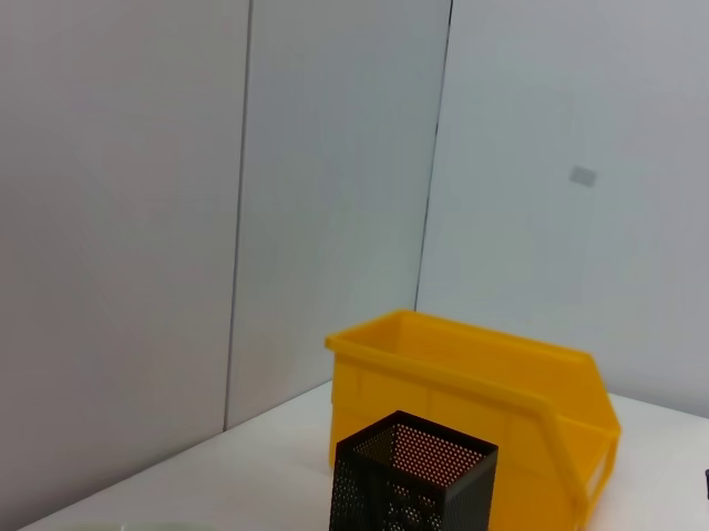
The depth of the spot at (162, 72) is 20 in.
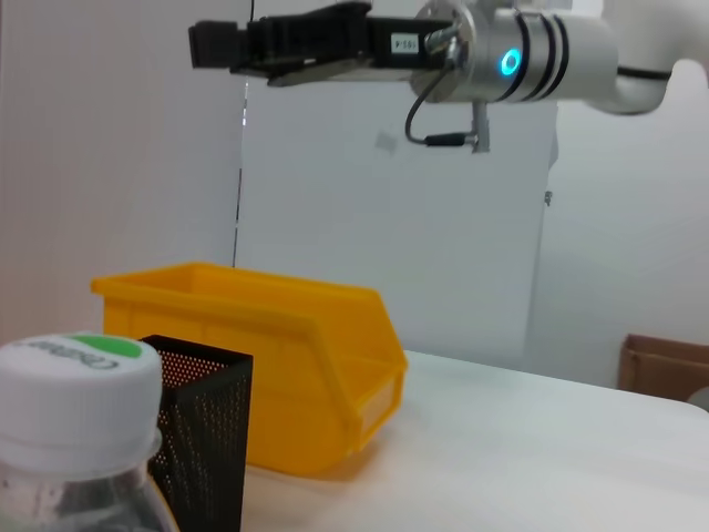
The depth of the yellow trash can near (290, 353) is 18 in.
